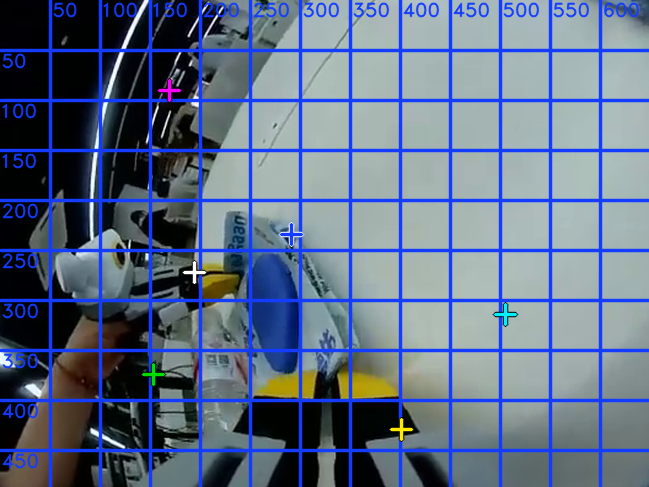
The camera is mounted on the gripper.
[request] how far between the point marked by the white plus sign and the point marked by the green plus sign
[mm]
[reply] 486
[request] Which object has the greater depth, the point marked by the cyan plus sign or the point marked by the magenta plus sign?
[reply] point marked by the magenta plus sign
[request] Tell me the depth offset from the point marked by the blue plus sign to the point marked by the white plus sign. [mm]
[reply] 53
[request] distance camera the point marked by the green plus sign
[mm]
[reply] 491
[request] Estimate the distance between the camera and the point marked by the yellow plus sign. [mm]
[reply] 61
